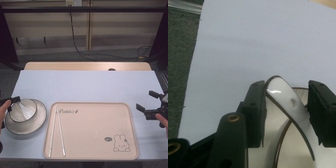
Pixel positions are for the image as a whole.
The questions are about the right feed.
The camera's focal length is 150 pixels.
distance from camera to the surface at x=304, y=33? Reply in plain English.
The photo places the surface at x=304, y=33 at a depth of 10.4 in.

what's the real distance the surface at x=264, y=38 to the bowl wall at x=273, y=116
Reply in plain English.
distance from the surface at x=264, y=38 to the bowl wall at x=273, y=116 is roughly 4.9 in

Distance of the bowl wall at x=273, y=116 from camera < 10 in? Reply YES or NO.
YES

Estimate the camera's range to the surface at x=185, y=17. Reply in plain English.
In this image, the depth of the surface at x=185, y=17 is roughly 42.3 in.

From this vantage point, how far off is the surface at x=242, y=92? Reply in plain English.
The photo places the surface at x=242, y=92 at a depth of 7.4 in.

